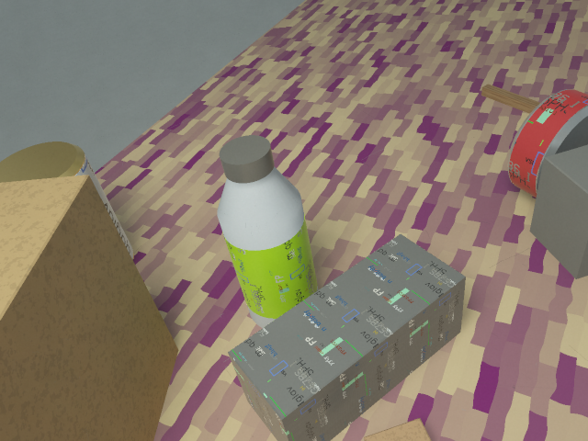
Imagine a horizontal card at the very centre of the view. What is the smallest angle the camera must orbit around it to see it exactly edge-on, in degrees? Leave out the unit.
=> 40
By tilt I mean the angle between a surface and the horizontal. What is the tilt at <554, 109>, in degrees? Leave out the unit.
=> 22
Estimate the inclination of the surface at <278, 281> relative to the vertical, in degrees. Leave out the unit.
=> 0
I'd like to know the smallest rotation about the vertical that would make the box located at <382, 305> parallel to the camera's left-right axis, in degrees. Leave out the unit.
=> 36
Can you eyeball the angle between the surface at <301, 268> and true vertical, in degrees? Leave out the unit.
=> 0
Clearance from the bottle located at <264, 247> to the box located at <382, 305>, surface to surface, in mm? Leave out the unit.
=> 24
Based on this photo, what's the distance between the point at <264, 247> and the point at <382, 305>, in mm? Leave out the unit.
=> 78
